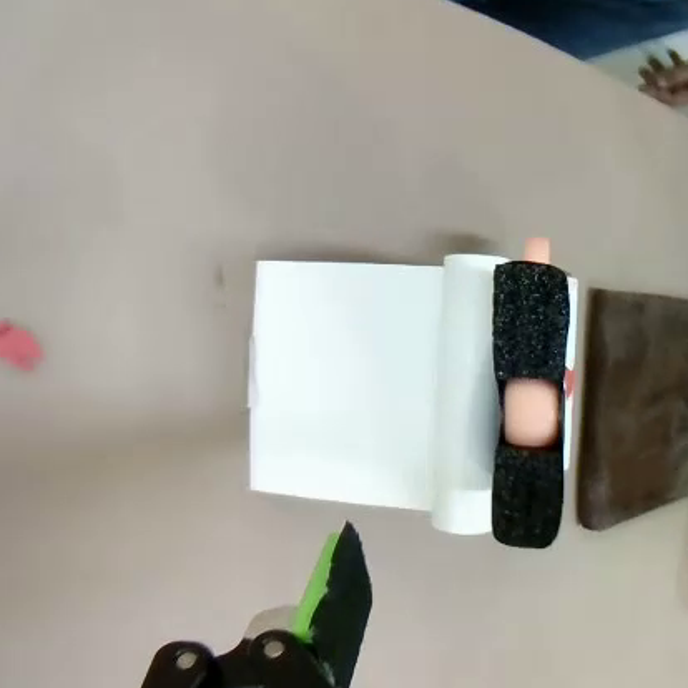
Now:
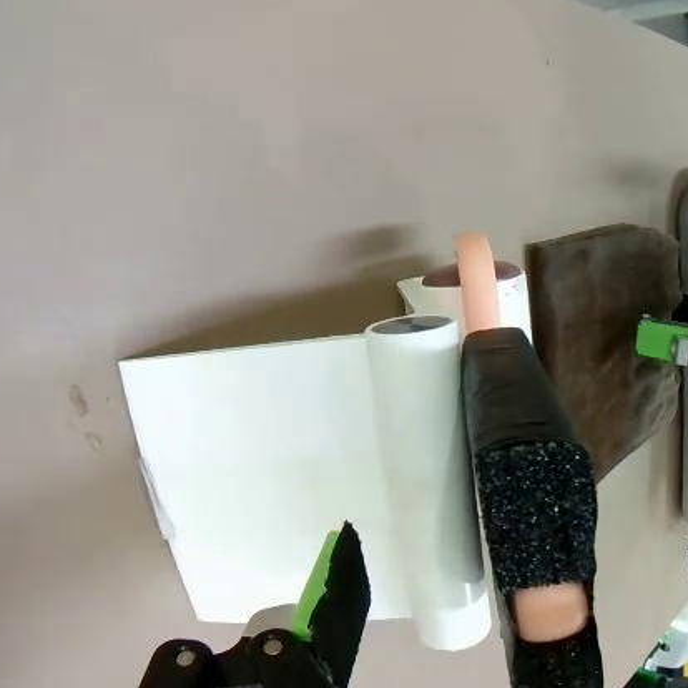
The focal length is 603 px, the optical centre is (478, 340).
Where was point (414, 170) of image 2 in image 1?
[505, 200]
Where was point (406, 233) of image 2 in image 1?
[489, 245]
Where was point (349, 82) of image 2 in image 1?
[466, 122]
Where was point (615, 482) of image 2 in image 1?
[643, 531]
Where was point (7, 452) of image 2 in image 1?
[153, 295]
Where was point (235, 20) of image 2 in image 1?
[390, 57]
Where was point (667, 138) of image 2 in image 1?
out of view
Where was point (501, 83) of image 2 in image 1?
[586, 154]
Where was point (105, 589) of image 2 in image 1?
[186, 431]
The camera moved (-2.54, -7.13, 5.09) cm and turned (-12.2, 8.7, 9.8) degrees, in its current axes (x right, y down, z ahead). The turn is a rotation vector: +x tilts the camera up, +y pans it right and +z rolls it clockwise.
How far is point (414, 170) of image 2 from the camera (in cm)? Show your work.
Same point in image 1: (505, 200)
Lens distortion: small
Without the rotation = (505, 200) rotated by (12.2, -8.7, -9.8) degrees = (374, 59)
Disparity in y = 59 - 170 = -111 px
Pixels from centre = 59 - 340 = -281 px
Depth = (focal length × move down - pixels from centre × move ahead) / disparity = (603 × (-7.13) - (-281) × 5.09) / (-111) = (-4299.39 - (-1430.29)) / (-111) = -2869.1 / (-111) = 25.8 cm
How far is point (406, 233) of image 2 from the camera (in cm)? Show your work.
Same point in image 1: (489, 245)
Lens distortion: small
Without the rotation = (489, 245) rotated by (12.2, -8.7, -9.8) degrees = (366, 113)
Disparity in y = 113 - 233 = -120 px
Pixels from centre = 113 - 340 = -227 px
Depth = (focal length × move down - pixels from centre × move ahead) / disparity = (603 × (-7.13) - (-227) × 5.09) / (-120) = (-4299.39 - (-1155.43)) / (-120) = -3143.96 / (-120) = 26.2 cm
